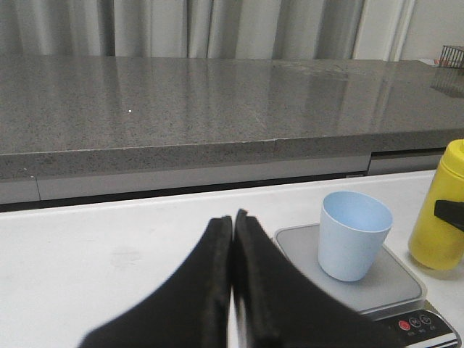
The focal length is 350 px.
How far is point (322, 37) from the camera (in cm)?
123.2
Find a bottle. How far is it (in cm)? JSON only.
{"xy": [437, 237], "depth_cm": 43.8}
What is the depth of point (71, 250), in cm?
46.8
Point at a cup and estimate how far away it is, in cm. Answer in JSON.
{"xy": [357, 221], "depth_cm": 41.2}
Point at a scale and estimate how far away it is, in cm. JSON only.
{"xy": [388, 295], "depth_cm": 39.2}
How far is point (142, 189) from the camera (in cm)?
57.7
